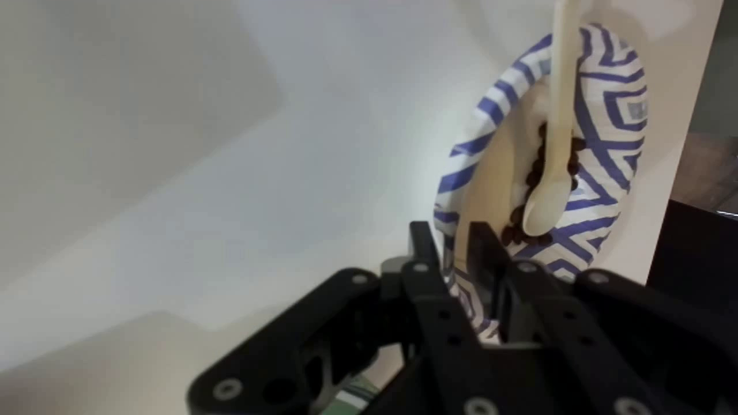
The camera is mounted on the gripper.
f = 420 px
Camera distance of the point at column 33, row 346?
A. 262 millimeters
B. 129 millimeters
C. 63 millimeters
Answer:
B.
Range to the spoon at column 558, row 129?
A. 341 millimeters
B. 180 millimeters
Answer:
B.
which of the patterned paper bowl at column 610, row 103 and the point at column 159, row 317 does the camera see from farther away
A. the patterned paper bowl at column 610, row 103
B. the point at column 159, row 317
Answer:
A.
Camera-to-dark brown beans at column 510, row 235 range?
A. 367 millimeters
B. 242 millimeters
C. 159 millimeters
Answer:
B.
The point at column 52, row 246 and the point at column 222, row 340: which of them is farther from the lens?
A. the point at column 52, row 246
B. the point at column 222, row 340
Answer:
B.
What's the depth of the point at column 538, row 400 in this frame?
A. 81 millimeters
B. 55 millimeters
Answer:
A.
